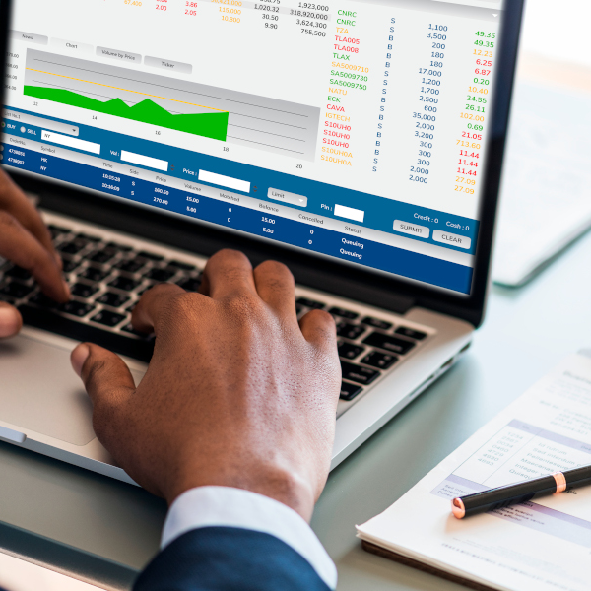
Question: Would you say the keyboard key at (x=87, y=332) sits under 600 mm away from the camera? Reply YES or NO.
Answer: NO.

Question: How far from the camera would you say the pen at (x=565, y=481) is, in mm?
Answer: 646 mm.

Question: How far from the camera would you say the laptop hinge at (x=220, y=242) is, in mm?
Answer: 808 mm.

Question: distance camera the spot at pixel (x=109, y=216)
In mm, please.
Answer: 835 mm.

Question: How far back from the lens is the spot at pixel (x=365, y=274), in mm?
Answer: 772 mm.

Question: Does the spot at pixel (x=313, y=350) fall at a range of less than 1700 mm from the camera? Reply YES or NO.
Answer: YES.

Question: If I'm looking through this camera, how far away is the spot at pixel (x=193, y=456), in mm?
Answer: 603 mm.

